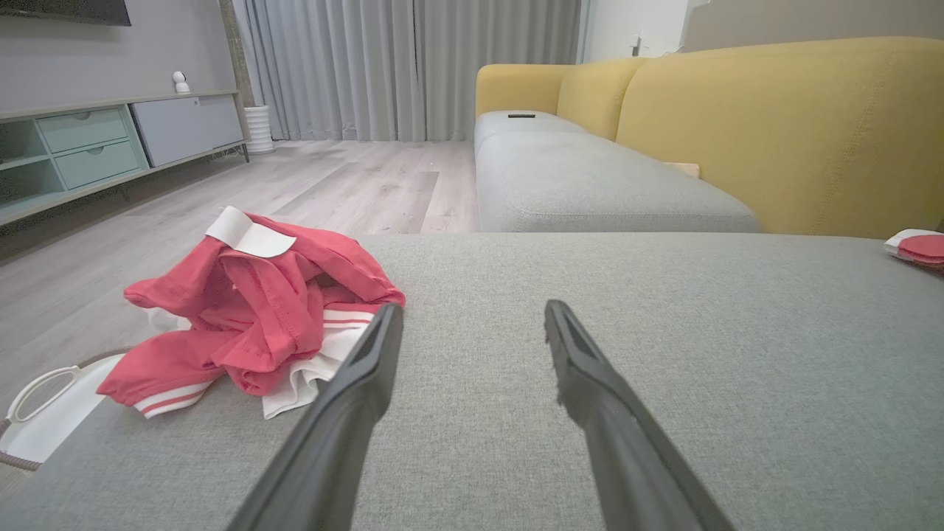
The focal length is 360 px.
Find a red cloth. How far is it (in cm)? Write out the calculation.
Location: (254, 301)
Opposite edges: (191, 251), (276, 383)
Apparent size = √((276 − 191)² + (383 − 251)²) = 157 px
True size ≈ 10.7 cm
Depth = focal length × true size / apparent size = 360 × 10.7 / 157 = 24.5 cm
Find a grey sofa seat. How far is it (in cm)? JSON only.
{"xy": [562, 181], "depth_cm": 82.0}
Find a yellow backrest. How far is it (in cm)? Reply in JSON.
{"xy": [804, 120], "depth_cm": 69.4}
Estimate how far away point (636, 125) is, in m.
1.47
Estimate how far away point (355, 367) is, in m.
0.08
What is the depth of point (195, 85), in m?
2.64
